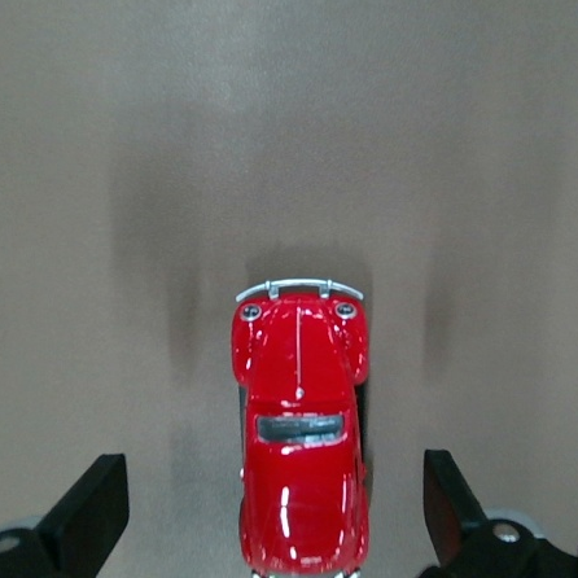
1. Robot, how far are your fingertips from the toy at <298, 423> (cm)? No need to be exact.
2
